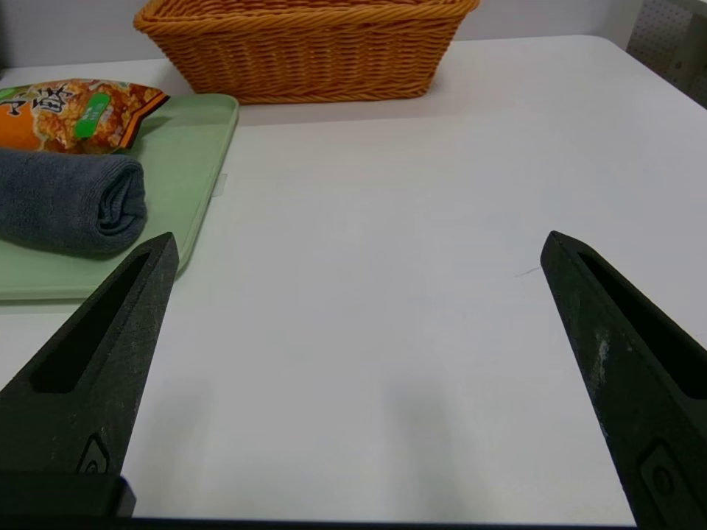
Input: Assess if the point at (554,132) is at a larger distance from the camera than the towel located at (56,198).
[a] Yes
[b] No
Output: a
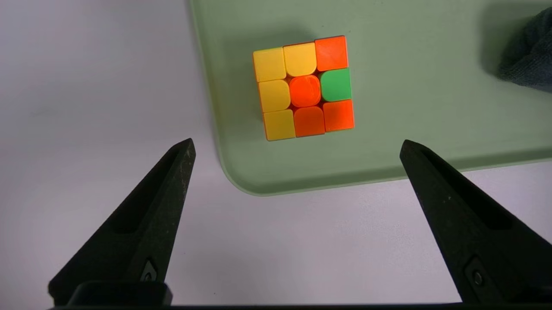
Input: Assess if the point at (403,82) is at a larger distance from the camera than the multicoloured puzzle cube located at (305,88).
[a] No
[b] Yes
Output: b
